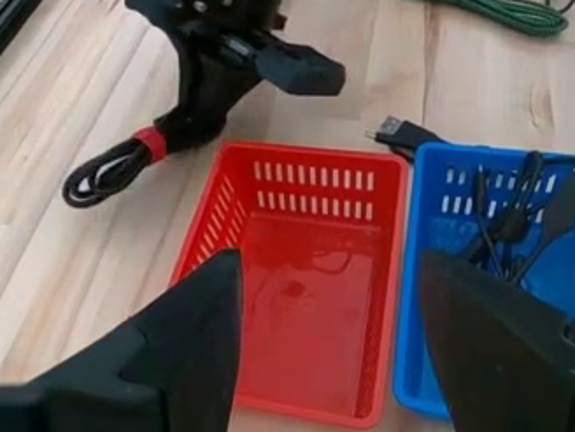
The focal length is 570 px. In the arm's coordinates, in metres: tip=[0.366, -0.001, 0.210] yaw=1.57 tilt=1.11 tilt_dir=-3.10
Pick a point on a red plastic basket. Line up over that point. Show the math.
Red plastic basket: pixel (300, 206)
Where the gripper would land: below the image
Offset right in the image: about -0.017 m
Offset up in the image: about 0.181 m
Image right, in the arm's axes = (cos(yaw), sin(yaw)) = (cos(1.57), sin(1.57)) = (0.001, 1.000)
Image up, in the arm's axes = (-sin(yaw), cos(yaw)) = (-1.000, 0.001)
Move = offset right * image right + offset up * image up = -0.017 * (0.001, 1.000) + 0.181 * (-1.000, 0.001) = (-0.181, -0.017) m
Goal = tip + move = (0.366, -0.001) + (-0.181, -0.017) = (0.185, -0.018) m
Length of the move = sqrt((-0.181)^2 + (-0.017)^2) = 0.182 m
Lined up before moving (within 0.02 m)? 0.182 >= 0.02, so no
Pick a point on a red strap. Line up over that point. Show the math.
Red strap: pixel (148, 136)
Where the gripper would land: below the image
Offset right in the image: about -0.120 m
Offset up in the image: about 0.231 m
Image right, in the arm's axes = (cos(yaw), sin(yaw)) = (cos(1.57), sin(1.57)) = (0.001, 1.000)
Image up, in the arm's axes = (-sin(yaw), cos(yaw)) = (-1.000, 0.001)
Move = offset right * image right + offset up * image up = -0.120 * (0.001, 1.000) + 0.231 * (-1.000, 0.001) = (-0.231, -0.120) m
Goal = tip + move = (0.366, -0.001) + (-0.231, -0.120) = (0.135, -0.121) m
Length of the move = sqrt((-0.231)^2 + (-0.120)^2) = 0.260 m
Lined up before moving (within 0.02 m)? 0.260 >= 0.02, so no
